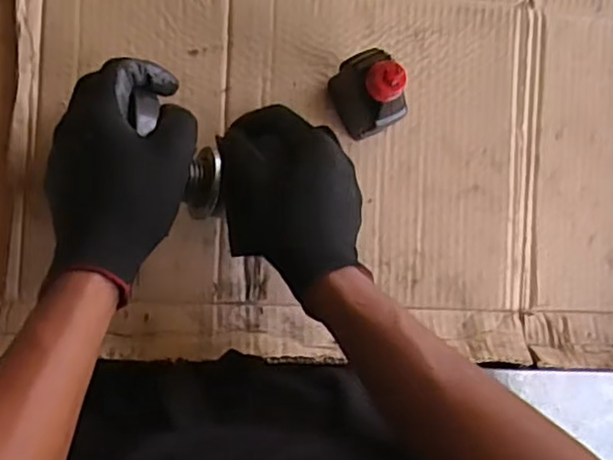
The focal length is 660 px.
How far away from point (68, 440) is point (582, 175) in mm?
473

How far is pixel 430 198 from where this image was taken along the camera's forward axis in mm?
572

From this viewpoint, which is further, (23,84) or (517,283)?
(517,283)

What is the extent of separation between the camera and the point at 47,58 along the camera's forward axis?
1.732ft

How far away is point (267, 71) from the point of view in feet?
1.825

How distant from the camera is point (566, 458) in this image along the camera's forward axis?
344mm

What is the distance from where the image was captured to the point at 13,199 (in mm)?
520

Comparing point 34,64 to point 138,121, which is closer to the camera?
point 138,121

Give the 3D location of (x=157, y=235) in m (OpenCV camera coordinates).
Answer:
(-0.095, 0.004, 0.417)

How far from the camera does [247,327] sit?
21.33 inches

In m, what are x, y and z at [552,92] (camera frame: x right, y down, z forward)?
(0.220, -0.123, 0.587)

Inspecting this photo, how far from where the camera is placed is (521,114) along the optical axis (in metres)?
0.583

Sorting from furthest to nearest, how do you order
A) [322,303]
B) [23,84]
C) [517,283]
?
[517,283]
[23,84]
[322,303]

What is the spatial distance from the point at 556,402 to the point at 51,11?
1.332 meters

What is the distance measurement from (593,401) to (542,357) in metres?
1.043

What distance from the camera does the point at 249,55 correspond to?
1.817ft

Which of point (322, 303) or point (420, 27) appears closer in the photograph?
point (322, 303)

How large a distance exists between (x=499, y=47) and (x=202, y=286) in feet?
1.088

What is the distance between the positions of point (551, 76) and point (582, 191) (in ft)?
0.348

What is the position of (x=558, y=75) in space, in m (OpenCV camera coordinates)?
(0.225, -0.138, 0.587)

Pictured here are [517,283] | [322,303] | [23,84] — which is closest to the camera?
[322,303]

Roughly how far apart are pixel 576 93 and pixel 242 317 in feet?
1.171

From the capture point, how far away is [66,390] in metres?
0.351
